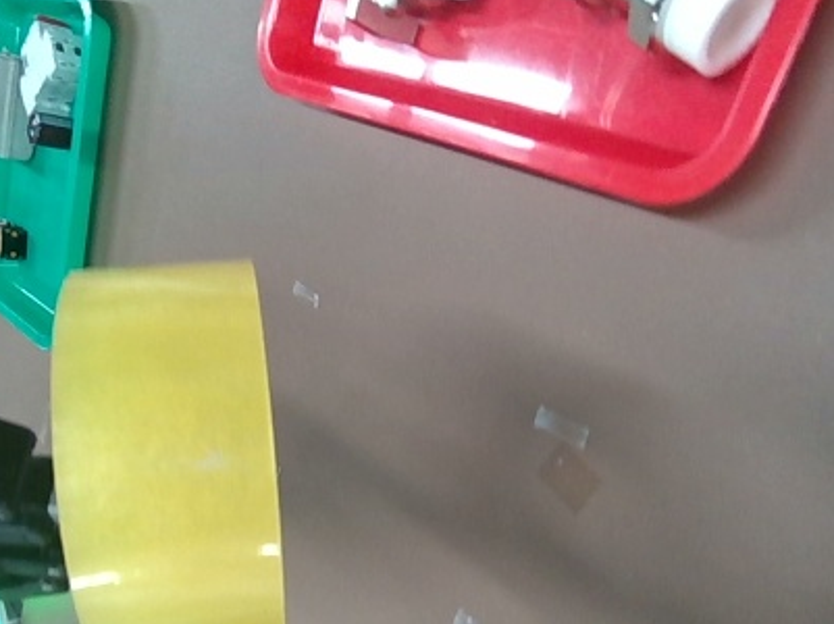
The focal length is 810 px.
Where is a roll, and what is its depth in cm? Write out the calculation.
Position in the image: (165, 460)
Edge pixels: (53, 470), (274, 454)
Size in the image = sqrt((274 - 53)^2 + (470 - 454)^2) = 222 px
Actual size ≈ 6.0 cm
Depth = focal length * actual size / size in the image = 810 * 6.0 / 222 = 21.9 cm
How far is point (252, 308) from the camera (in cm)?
23.6
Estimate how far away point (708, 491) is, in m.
0.347
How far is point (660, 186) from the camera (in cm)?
32.1
